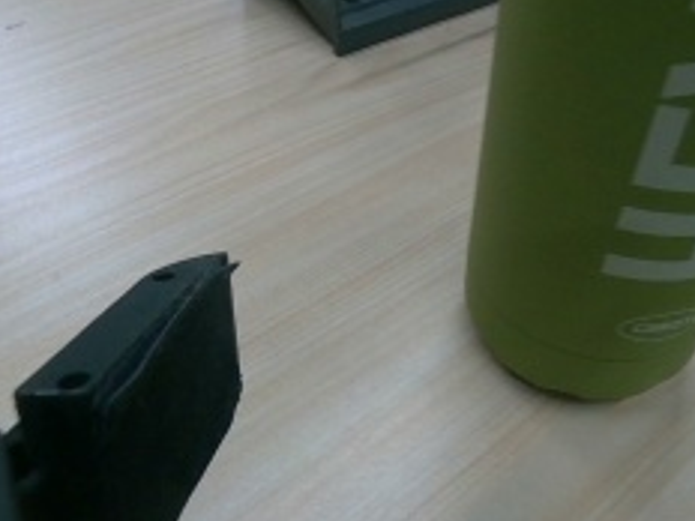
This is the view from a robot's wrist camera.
Is the spot at (313, 336) more remote from the camera than the bottle @ (669, 136)?
(1) No
(2) Yes
(2) Yes
Camera distance of the spot at (495, 115)?
(1) 304 mm
(2) 65 mm
(3) 659 mm
(4) 140 mm
(4) 140 mm
Say the depth of the spot at (375, 288).
(1) 117 mm
(2) 36 mm
(3) 64 mm
(4) 211 mm
(4) 211 mm
which one closer to camera, the spot at (115, 31) or the spot at (139, 241)?
(1) the spot at (139, 241)
(2) the spot at (115, 31)
(1) the spot at (139, 241)
